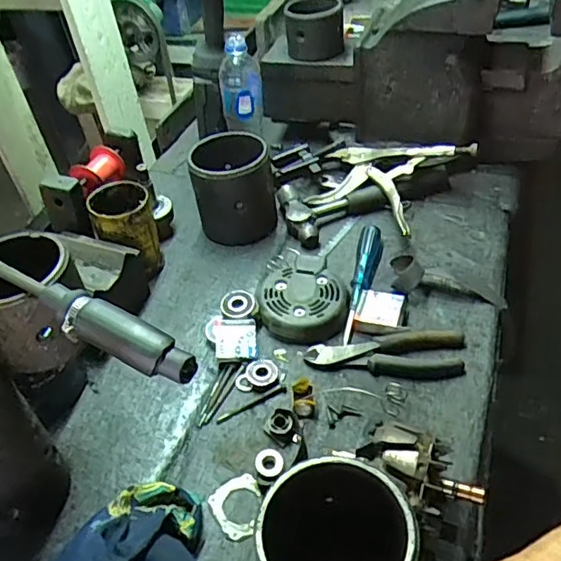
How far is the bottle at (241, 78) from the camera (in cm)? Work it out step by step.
Edges: (237, 32), (244, 131)
True span ≈ 15.1 cm
Span in pixels = sqrt((244 - 237)^2 + (131 - 32)^2) = 99 px
Focal length ≈ 560 px
Distance from the camera = focal length * true span / span in pixels = 560 * 15.1 / 99 = 85.4 cm
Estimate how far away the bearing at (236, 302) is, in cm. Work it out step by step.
Edges: (220, 304), (256, 304)
True span ≈ 4.4 cm
Span in pixels = 256 - 220 = 36 px
Distance from the camera = focal length * true span / span in pixels = 560 * 4.4 / 36 = 68.4 cm
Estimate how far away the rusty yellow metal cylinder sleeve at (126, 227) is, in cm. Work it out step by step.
Edges: (128, 179), (150, 279)
True span ≈ 13.4 cm
Span in pixels = sqrt((150 - 128)^2 + (279 - 179)^2) = 102 px
Distance from the camera = focal length * true span / span in pixels = 560 * 13.4 / 102 = 73.6 cm
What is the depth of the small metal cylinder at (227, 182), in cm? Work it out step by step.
Edges: (232, 131), (232, 246)
True span ≈ 16.1 cm
Span in pixels = 246 - 131 = 115 px
Distance from the camera = focal length * true span / span in pixels = 560 * 16.1 / 115 = 78.4 cm
